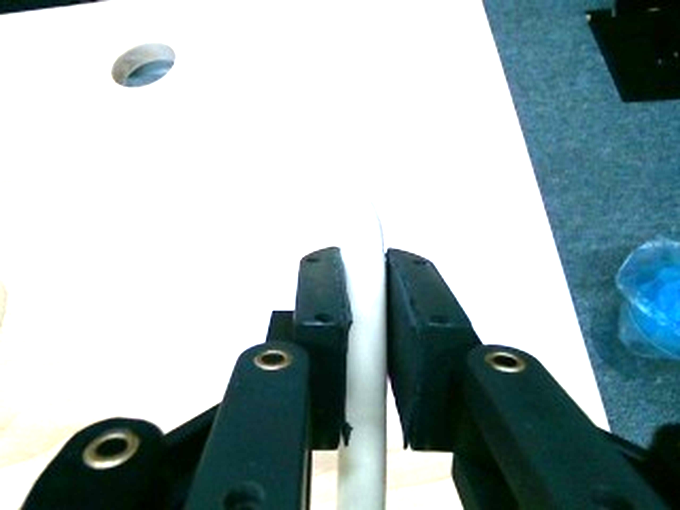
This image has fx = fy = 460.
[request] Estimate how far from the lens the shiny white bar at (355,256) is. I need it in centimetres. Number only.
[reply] 9.9
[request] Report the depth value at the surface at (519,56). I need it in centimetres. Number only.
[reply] 121.8
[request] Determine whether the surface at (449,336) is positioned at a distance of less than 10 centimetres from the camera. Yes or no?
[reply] Yes
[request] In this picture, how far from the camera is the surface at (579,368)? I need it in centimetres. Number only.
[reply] 21.3
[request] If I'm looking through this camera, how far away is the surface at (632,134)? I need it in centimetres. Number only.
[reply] 107.2
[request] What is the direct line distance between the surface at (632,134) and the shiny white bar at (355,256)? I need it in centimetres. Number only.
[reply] 120.8
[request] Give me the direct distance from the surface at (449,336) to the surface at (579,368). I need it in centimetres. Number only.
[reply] 17.1
